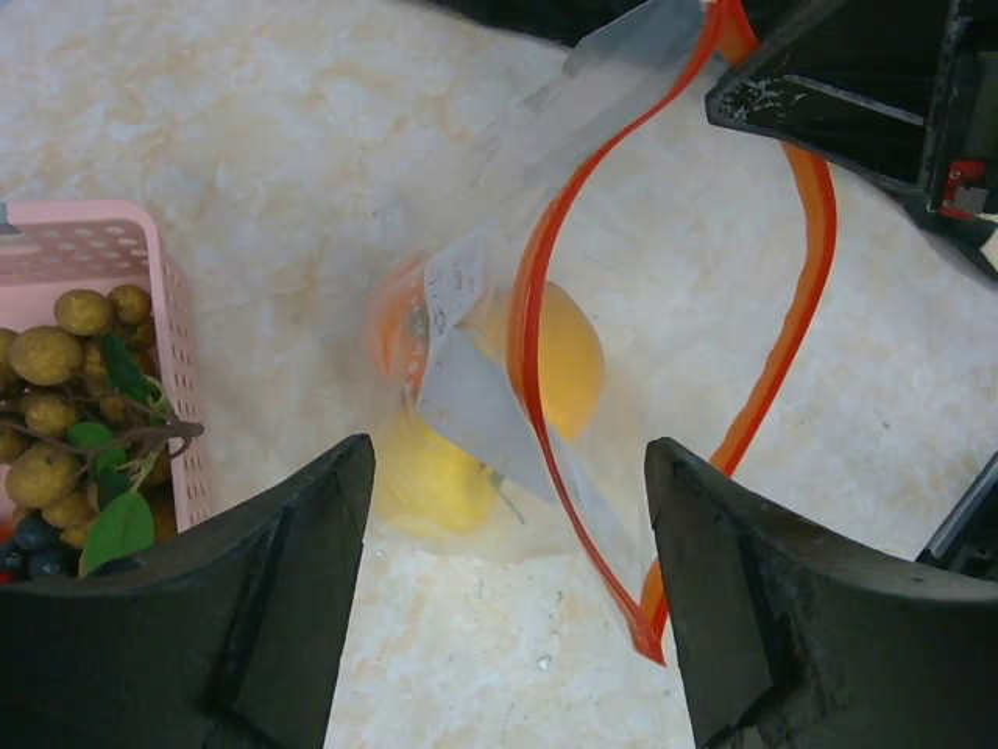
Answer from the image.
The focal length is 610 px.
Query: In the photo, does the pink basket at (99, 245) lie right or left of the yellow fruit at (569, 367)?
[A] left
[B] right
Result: A
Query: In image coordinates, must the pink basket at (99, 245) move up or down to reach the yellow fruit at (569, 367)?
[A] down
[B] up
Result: A
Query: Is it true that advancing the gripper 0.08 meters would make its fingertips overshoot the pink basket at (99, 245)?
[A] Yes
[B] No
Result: B
